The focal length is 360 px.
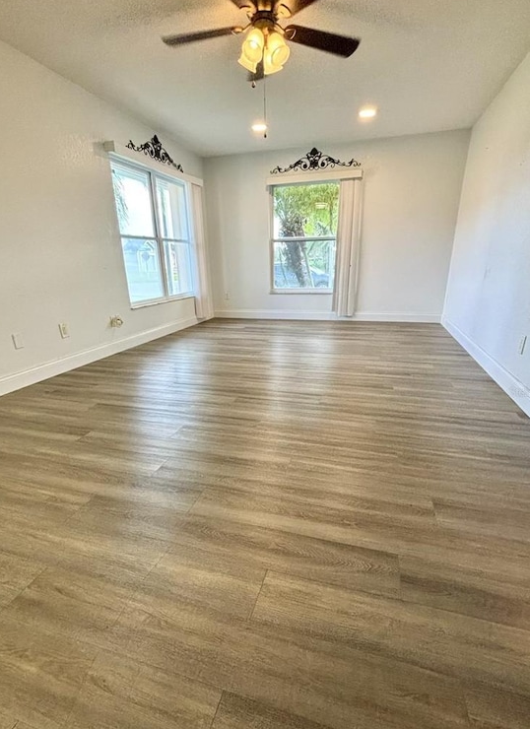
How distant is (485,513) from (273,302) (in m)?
4.99

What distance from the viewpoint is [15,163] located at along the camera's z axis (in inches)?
112

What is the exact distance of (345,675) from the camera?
0.83 meters

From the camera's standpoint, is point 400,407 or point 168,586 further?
point 400,407

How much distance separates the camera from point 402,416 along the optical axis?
2.36m

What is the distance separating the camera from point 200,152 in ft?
18.1

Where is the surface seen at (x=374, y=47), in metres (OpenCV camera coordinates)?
(0.82, -2.37, 2.96)

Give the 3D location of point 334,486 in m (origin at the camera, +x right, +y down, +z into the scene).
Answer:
(0.31, 0.56, 1.60)

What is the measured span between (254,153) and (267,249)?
1.36 m

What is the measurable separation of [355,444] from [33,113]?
3592 millimetres

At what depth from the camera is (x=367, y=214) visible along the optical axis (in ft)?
18.0

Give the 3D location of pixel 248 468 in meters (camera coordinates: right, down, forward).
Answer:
(-0.08, 0.52, 1.74)

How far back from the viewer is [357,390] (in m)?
2.82

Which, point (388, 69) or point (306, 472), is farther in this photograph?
point (388, 69)

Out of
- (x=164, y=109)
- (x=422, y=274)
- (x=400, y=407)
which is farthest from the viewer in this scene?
(x=422, y=274)

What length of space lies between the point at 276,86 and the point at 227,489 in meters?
3.63

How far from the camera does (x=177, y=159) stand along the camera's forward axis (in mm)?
5079

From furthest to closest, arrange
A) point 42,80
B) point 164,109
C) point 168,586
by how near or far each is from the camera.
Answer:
1. point 164,109
2. point 42,80
3. point 168,586

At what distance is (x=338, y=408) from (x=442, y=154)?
14.6 feet

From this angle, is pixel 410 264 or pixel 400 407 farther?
pixel 410 264

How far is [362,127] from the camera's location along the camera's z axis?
4718 mm

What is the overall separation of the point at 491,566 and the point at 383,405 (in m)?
1.41

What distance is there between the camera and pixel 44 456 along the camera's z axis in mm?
1816
